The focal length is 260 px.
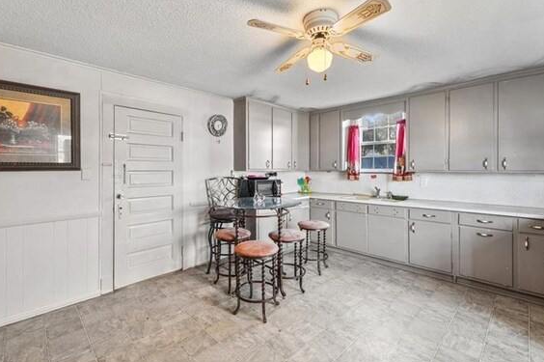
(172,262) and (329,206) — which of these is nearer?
(172,262)

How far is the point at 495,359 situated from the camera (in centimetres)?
197

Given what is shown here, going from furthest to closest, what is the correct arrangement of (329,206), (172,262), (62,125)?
(329,206)
(172,262)
(62,125)

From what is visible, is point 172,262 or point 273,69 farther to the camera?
point 172,262

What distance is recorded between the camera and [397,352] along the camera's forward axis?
6.61 feet

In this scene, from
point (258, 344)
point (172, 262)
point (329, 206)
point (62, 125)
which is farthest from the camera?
point (329, 206)

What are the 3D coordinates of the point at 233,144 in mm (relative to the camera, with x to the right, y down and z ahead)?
(-618, -598, 4113)

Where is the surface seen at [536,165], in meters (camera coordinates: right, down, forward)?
(2.89, -0.18, 2.89)

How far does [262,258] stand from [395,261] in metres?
2.28

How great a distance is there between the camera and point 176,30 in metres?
2.01

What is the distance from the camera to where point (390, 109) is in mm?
3938

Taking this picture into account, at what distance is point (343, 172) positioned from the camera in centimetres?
481

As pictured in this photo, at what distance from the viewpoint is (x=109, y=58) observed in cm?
251

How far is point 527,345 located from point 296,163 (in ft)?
11.5

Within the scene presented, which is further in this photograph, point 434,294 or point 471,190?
point 471,190

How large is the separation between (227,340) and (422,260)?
2.68 metres

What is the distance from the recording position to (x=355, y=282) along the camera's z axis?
3.21 meters

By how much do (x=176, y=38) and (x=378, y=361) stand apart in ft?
9.73

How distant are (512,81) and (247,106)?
3.26 metres

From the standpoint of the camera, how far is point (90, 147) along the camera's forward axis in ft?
8.92

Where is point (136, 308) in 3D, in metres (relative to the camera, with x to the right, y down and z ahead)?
(-1.35, 1.26, 2.58)

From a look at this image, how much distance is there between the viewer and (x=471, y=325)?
2.37 metres

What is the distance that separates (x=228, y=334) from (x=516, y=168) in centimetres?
355
